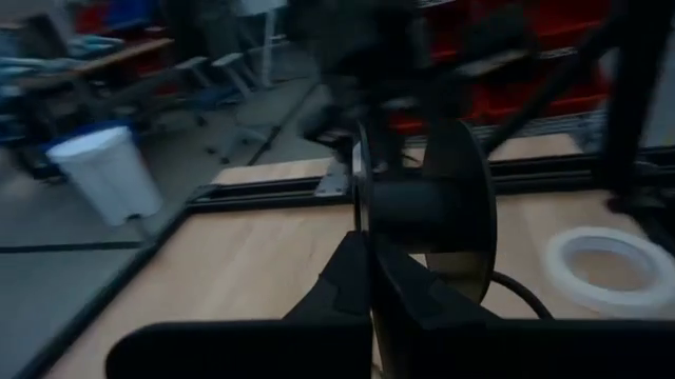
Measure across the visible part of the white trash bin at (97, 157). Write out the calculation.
Real size ≈ 63.3 cm
Edge pixels: (85, 135), (125, 221)
Size in pixels = √((125 - 85)² + (221 - 135)²) = 95 px
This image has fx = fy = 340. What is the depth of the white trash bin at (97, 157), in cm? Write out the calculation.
Distance = focal length · real size / size in pixels = 340 · 63.3 / 95 = 226.5 cm
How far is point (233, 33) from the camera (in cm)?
273.5
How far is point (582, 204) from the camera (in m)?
0.467
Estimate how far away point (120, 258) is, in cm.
205.1
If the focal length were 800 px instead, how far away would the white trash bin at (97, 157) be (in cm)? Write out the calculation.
Distance = focal length · real size / size in pixels = 800 · 63.3 / 95 = 533.1 cm
